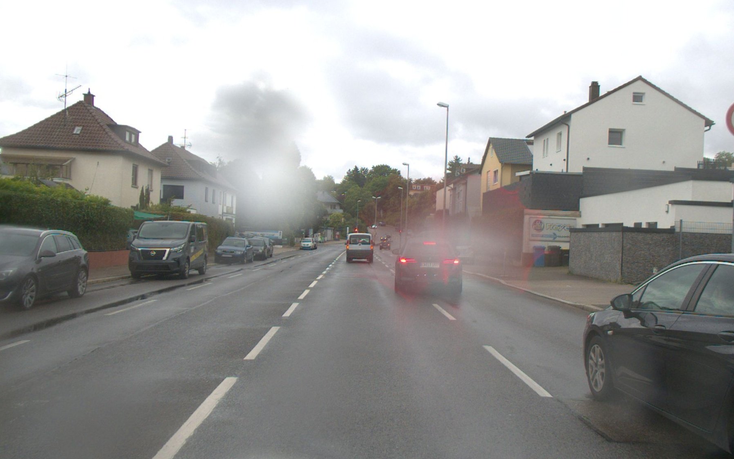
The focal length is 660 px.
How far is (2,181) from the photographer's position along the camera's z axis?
19.7 metres

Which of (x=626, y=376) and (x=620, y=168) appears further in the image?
(x=620, y=168)

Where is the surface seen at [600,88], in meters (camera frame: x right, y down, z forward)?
(16.89, -9.68, 47.65)

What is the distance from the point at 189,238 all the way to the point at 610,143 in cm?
3009

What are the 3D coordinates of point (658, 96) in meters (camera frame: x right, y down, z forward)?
(19.20, -8.31, 43.29)

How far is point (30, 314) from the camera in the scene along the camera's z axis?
12.3 meters

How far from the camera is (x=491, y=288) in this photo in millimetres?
21350

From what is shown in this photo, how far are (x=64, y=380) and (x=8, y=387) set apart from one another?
1.79 ft

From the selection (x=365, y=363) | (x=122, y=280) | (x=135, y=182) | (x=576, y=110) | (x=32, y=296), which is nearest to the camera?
(x=365, y=363)

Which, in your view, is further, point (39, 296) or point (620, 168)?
point (620, 168)

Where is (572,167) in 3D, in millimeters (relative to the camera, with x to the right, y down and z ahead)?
(13434, -3895, 43205)

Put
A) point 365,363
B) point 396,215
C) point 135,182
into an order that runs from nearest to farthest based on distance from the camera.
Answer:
point 365,363, point 396,215, point 135,182

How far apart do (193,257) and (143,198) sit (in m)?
22.6

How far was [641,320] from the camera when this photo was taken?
5.69m

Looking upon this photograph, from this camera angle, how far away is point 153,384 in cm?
694

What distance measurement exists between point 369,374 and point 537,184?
1178 inches

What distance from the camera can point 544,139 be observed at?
162 ft

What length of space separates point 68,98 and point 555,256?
34245 mm

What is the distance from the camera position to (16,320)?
37.9ft

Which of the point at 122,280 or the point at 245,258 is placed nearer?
the point at 122,280

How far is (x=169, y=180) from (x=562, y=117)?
40.0 m

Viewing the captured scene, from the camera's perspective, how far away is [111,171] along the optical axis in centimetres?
4479

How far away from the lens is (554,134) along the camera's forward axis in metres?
47.0
